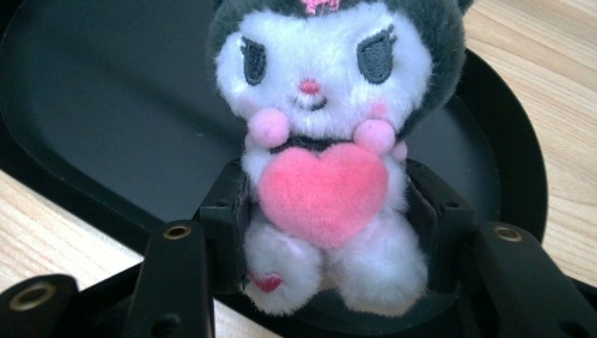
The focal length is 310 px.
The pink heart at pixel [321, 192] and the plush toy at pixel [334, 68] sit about 27 millimeters from each other.
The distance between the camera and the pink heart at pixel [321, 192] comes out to 62 millimeters.
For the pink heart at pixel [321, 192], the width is 24 millimeters.
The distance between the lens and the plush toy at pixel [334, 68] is 66 millimeters.
